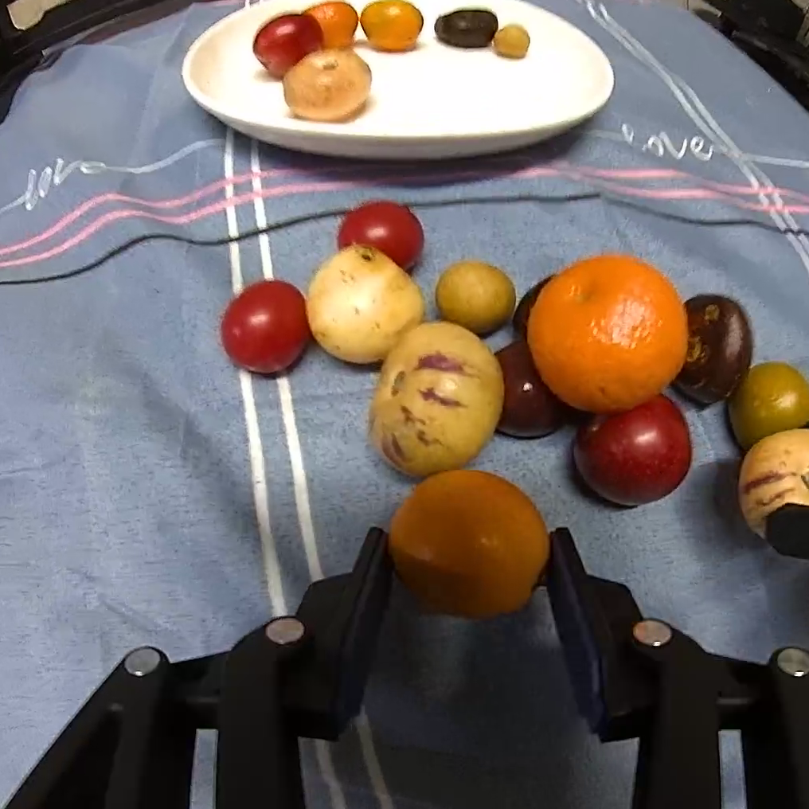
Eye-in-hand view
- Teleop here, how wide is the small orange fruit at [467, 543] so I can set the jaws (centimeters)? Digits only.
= 3.7
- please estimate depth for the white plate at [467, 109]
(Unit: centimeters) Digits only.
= 23.2
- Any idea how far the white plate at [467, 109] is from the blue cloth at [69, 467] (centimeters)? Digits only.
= 25.5
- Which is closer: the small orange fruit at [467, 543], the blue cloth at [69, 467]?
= small orange fruit
